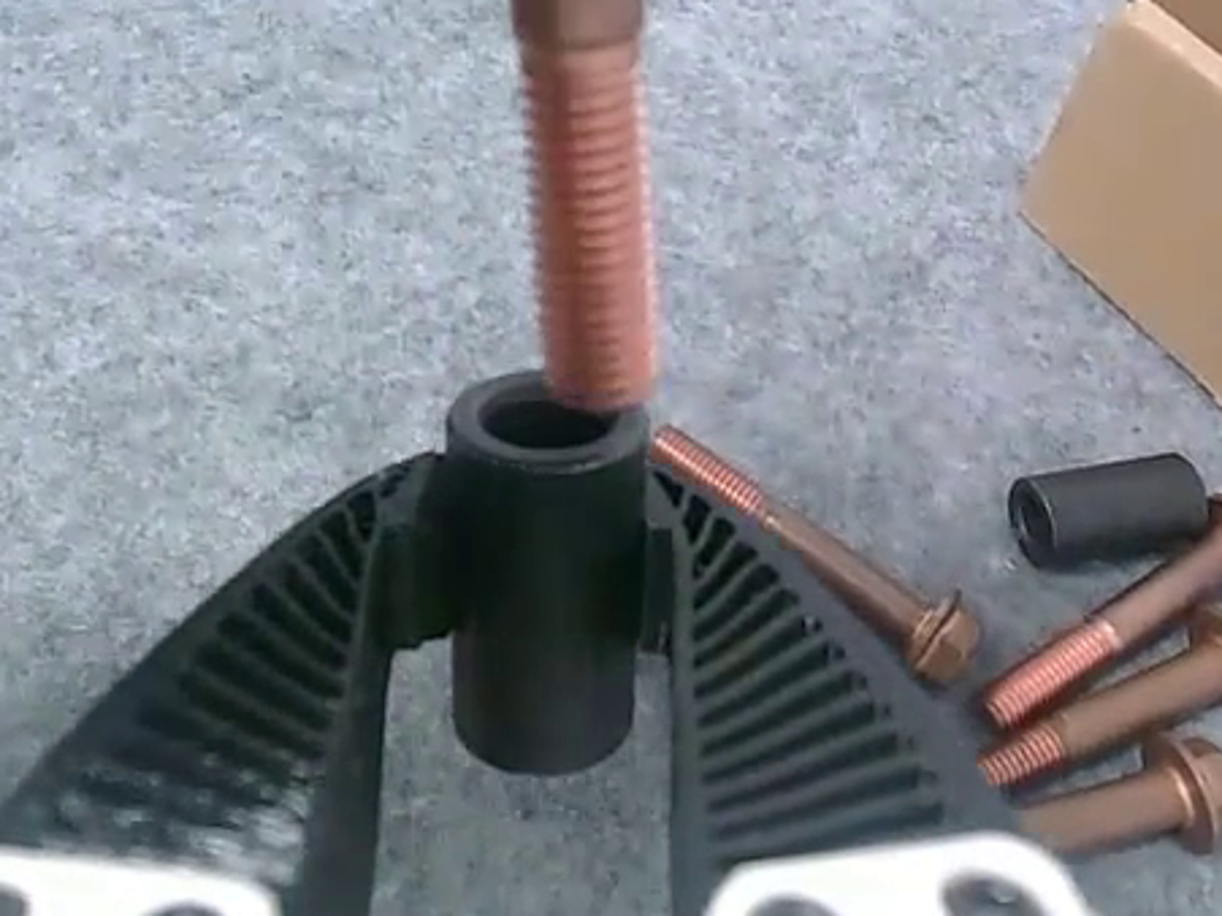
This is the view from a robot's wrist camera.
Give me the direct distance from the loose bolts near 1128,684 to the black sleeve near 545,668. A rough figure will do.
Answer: 0.15 m
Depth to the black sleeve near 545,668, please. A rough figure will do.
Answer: 0.12 m
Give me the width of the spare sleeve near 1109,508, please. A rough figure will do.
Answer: 0.02 m
